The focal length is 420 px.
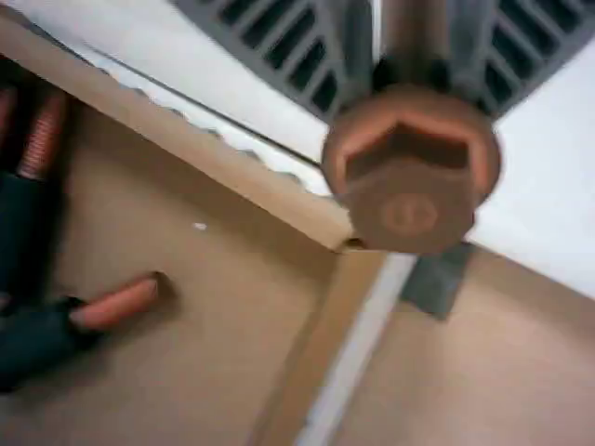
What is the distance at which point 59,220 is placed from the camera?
22.7 cm

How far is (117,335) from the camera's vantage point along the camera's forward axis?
0.769 ft

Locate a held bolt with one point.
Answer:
(409, 171)

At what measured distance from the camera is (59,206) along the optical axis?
0.227 meters
